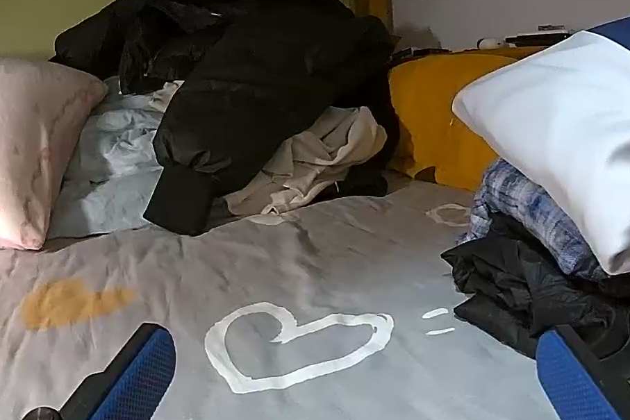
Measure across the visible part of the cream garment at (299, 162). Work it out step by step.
Actual span ≈ 10.1 cm
Edges: (284, 141), (321, 192)
Span in the image = √((321 - 284)² + (192 - 141)²) = 63 px
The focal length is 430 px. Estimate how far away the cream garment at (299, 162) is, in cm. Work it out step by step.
Depth = focal length × actual span / span in the image = 430 × 10.1 / 63 = 68.9 cm
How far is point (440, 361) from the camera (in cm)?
25.2
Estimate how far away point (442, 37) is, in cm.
104.2
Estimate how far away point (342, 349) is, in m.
0.28
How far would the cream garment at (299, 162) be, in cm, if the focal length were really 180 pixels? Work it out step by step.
Depth = focal length × actual span / span in the image = 180 × 10.1 / 63 = 28.9 cm
